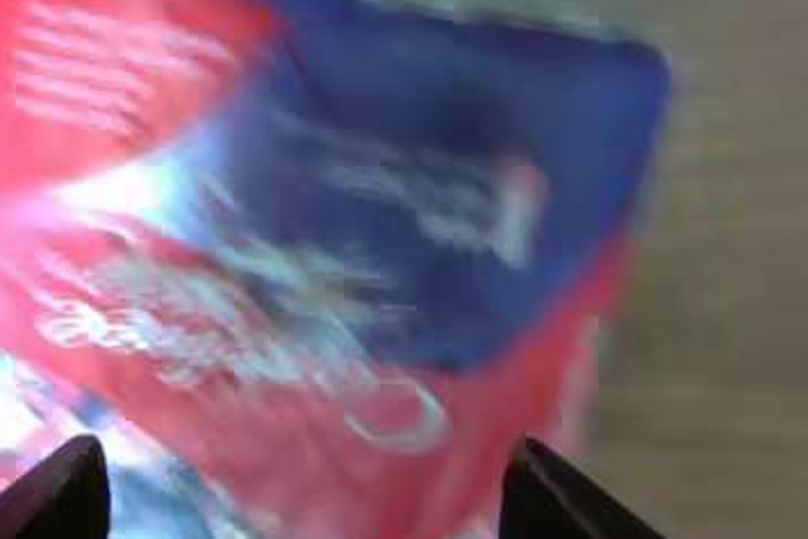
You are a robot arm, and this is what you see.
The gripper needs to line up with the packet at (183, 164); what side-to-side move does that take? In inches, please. left by 0.8 in
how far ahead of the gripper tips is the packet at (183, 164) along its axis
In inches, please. 1.8 in
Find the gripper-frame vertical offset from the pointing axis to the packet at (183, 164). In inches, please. up by 1.0 in
